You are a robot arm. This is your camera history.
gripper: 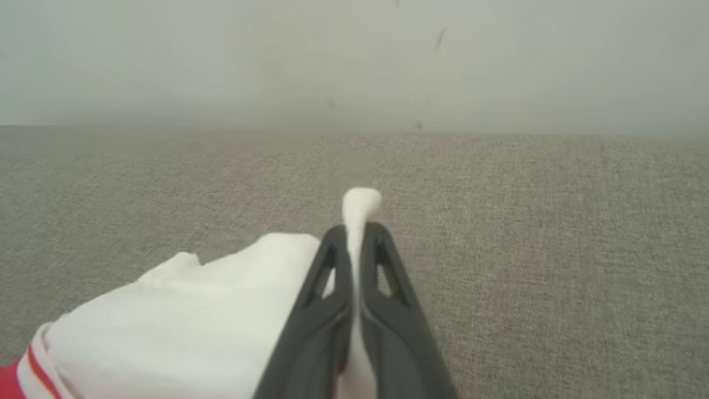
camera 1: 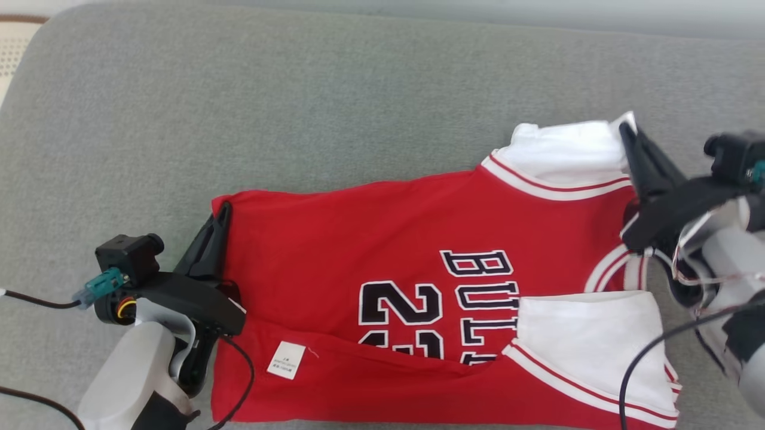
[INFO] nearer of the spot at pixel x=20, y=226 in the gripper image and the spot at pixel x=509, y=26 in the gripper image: the spot at pixel x=20, y=226 in the gripper image
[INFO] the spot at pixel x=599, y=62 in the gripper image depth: 34.5cm
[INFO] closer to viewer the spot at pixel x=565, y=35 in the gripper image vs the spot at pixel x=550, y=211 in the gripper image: the spot at pixel x=550, y=211 in the gripper image
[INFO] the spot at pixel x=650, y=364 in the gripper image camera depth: 11.7cm
